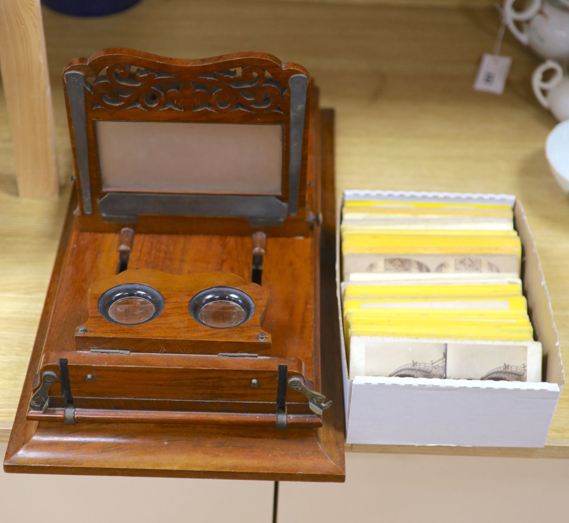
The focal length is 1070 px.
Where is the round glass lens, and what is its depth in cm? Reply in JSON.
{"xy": [221, 314], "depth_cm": 97.8}
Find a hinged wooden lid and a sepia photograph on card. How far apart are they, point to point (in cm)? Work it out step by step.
Hinged wooden lid: pixel (194, 149), depth ≈ 104.8 cm
Sepia photograph on card: pixel (429, 263), depth ≈ 108.3 cm
Offset in the image plane ≈ 26.0 cm
Depth offset = 108.3 − 104.8 = 3.5 cm
Total distance = √(offset in the image plane² + depth offset²) = √(26.0² + 3.5²) = 26.2 cm
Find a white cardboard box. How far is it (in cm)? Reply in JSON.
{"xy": [459, 397], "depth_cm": 95.5}
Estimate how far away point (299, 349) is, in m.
1.01
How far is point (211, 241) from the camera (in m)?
1.11
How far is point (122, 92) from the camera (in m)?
1.01
